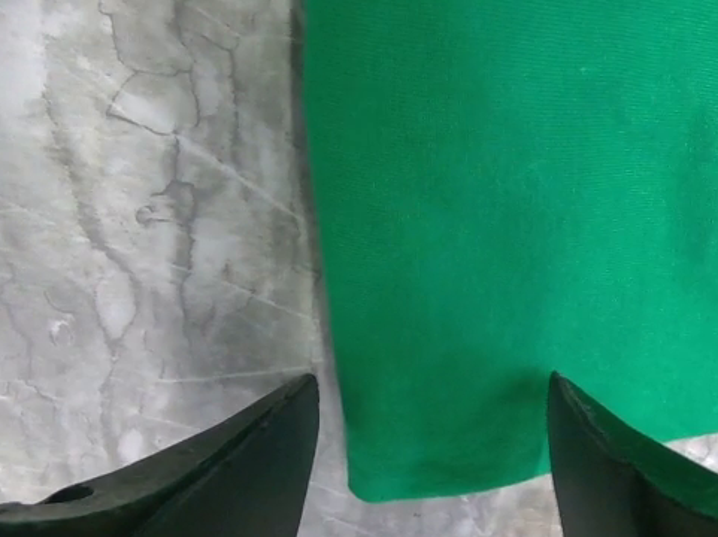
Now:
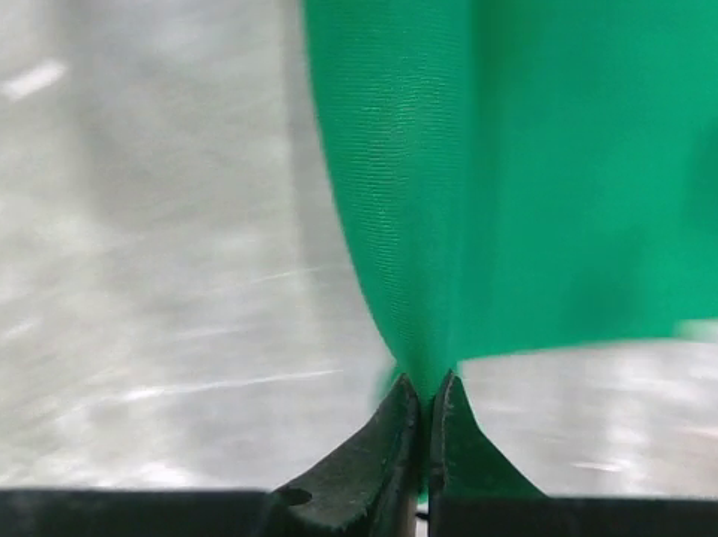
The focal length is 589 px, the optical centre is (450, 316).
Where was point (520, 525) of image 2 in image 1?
on the gripper
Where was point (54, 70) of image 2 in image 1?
out of view
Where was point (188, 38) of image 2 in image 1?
out of view
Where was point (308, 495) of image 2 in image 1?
on the gripper
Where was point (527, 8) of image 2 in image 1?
out of view
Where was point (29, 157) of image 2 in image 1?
out of view
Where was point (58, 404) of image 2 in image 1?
out of view
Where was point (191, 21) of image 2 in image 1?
out of view
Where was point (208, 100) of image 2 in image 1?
out of view
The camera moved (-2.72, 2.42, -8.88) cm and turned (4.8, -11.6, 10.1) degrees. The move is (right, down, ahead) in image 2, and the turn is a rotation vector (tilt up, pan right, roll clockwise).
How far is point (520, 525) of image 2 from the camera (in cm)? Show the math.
Same point in image 1: it moves with the camera, so can't triangulate
Depth by eye ~ 3.3 cm
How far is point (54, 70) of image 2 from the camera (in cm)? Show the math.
Same point in image 1: out of view, so can't triangulate
Depth by eye ~ 18.5 cm
